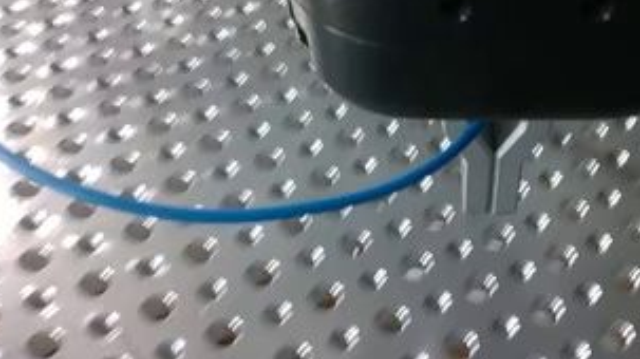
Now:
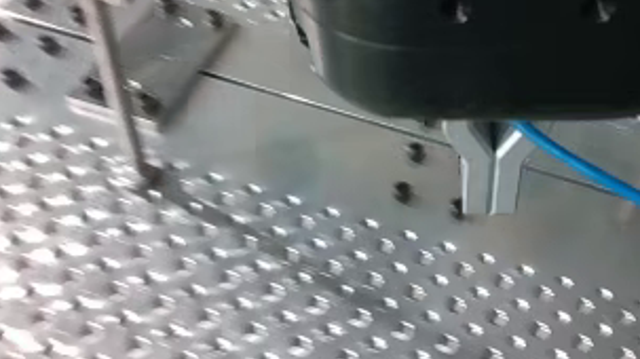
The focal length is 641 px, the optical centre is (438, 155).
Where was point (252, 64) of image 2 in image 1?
out of view
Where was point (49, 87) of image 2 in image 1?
out of view
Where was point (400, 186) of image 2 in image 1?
out of view
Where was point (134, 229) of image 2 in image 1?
out of view
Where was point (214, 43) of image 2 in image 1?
out of view
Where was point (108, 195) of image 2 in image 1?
out of view
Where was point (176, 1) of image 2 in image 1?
out of view
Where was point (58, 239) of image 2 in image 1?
out of view
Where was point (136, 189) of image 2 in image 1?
out of view
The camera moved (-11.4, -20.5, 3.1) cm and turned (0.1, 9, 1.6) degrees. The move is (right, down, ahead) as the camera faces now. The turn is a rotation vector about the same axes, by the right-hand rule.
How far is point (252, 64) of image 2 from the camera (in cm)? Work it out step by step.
In image 1: out of view, so can't triangulate
Depth ~ 37.9 cm
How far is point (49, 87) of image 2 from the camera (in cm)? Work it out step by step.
In image 1: out of view, so can't triangulate
Depth ~ 34.0 cm
